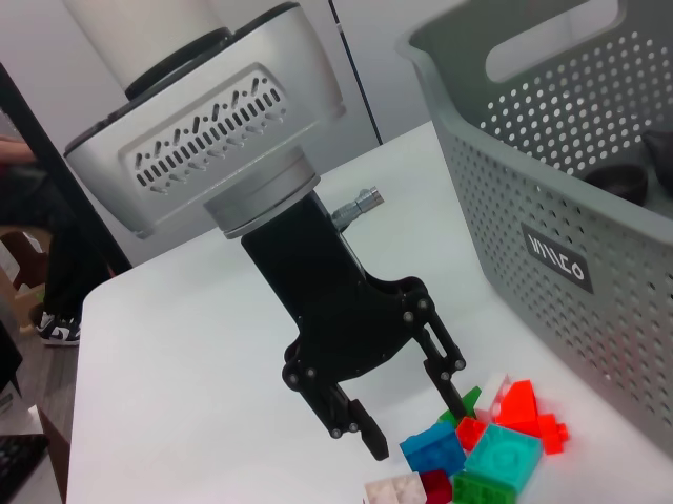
Is the surface at 381,208 at less than 200 centimetres from the camera? Yes or no? Answer: yes
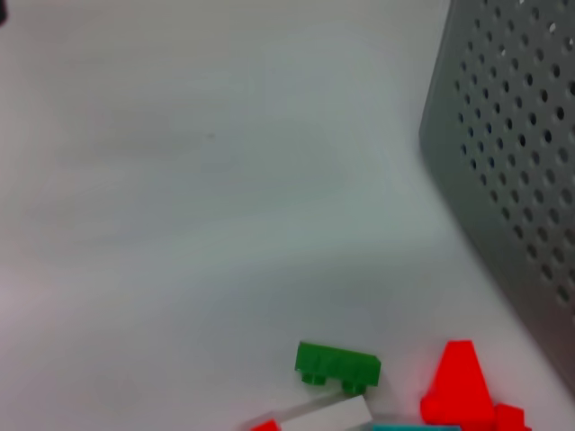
Is the surface at 197,327 at less than 47 centimetres from the camera? Yes or no? Answer: yes
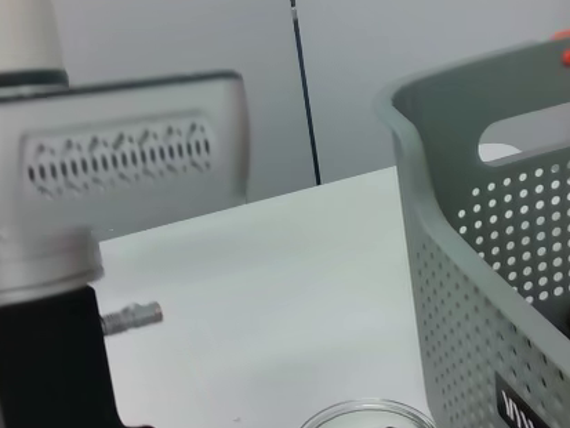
Is the surface at 417,416 at less than 80 centimetres from the camera? Yes or no? Answer: yes
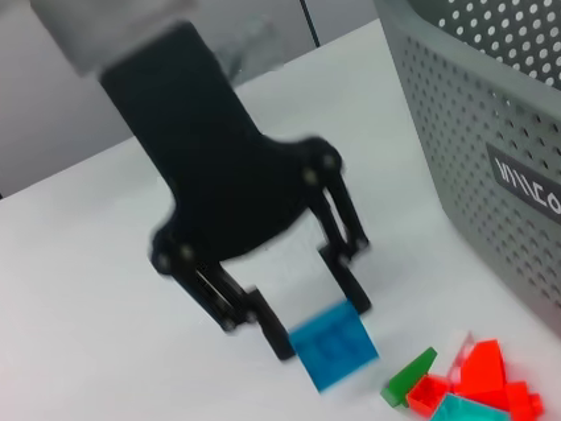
Is the surface at 97,247 at less than 140 centimetres from the camera? Yes or no? Answer: yes
